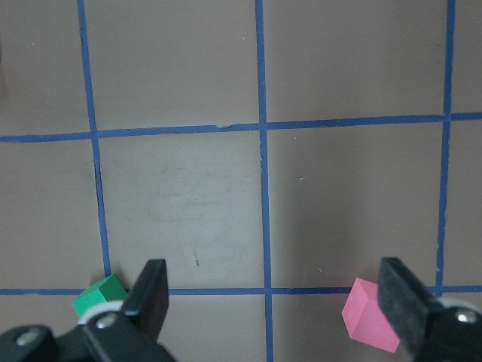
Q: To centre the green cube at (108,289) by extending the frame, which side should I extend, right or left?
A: left
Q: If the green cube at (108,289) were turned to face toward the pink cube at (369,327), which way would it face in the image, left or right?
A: right
